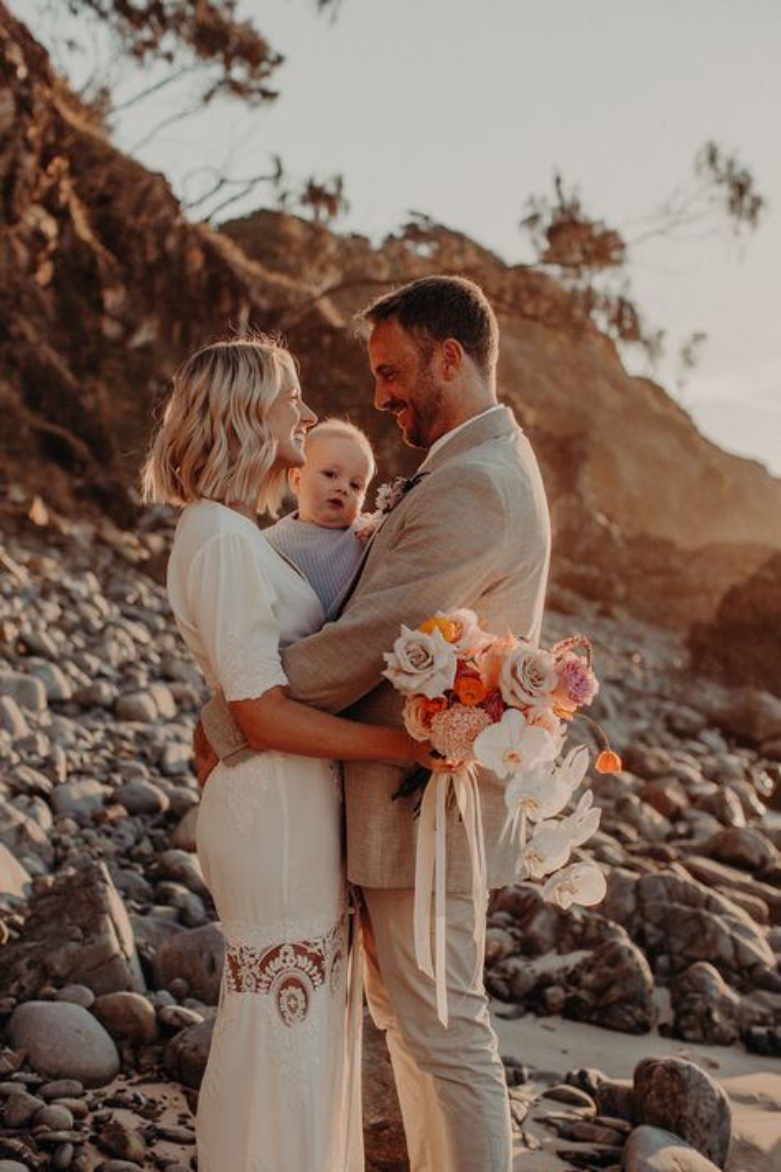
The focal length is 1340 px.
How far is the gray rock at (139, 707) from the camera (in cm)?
983.6
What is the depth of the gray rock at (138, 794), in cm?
770.3
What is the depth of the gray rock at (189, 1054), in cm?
450.8
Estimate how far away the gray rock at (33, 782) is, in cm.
748.0
